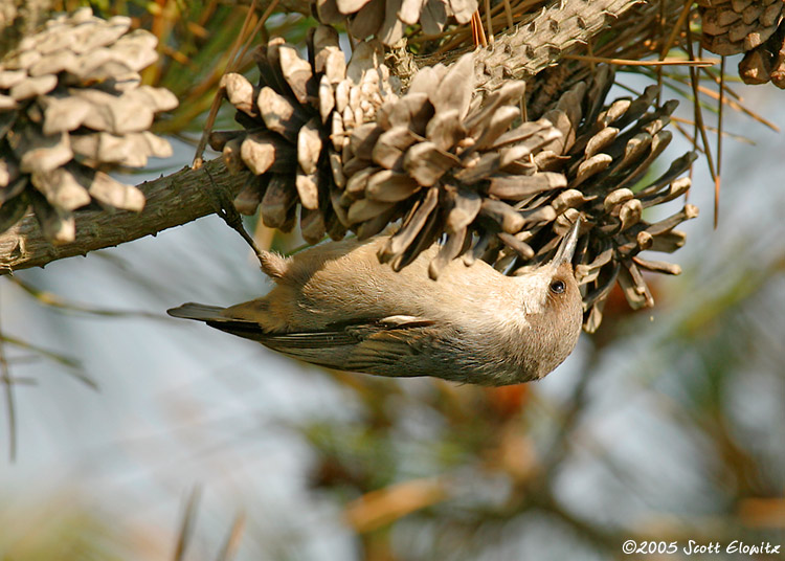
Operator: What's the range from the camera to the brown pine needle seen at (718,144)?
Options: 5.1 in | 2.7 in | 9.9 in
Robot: 9.9 in
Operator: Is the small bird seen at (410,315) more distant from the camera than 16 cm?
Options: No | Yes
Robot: Yes
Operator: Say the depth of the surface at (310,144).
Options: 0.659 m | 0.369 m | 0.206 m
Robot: 0.206 m
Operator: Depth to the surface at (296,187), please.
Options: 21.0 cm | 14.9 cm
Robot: 21.0 cm
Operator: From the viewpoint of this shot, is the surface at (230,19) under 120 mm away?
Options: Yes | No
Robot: No
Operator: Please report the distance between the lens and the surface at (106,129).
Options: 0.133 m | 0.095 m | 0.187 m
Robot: 0.187 m
